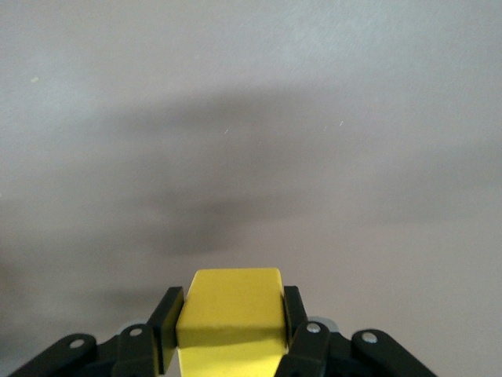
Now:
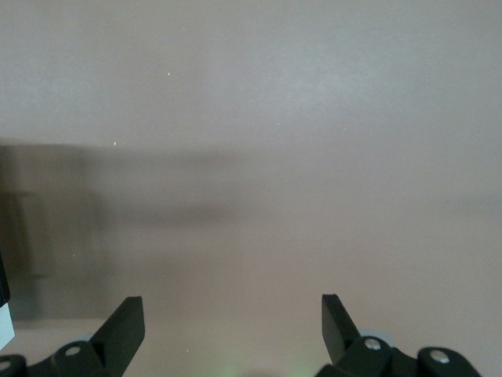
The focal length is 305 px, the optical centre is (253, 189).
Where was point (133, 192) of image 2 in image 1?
[46, 259]
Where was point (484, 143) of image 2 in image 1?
out of view
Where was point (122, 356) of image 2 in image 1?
on the gripper
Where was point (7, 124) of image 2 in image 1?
out of view
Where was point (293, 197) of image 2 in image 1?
[270, 242]
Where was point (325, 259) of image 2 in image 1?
[334, 319]
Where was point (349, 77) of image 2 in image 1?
[331, 35]
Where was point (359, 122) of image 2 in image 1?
[361, 114]
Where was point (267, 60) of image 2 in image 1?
[180, 32]
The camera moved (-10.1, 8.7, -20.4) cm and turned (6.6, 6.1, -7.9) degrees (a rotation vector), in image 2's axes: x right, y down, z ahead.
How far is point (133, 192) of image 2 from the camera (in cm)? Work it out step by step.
In image 1: (46, 259)
Lens distortion: small
Corrected for the turn = (46, 259) rotated by (-6.6, -6.1, 7.9) degrees = (-24, 270)
Parallax in x = -24 - 133 = -157 px
Pixels from centre = -24 - 253 = -277 px
Depth = (focal length * move right - pixels from centre * move ahead) / parallax = (305 * (-10.1) - (-277) * (-20.4)) / (-157) = (-3080.5 - 5650.8) / (-157) = -8731.3 / (-157) = 55.6 cm
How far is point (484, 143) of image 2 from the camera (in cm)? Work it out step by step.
In image 1: out of view, so can't triangulate
Estimated depth ≈ 51.3 cm
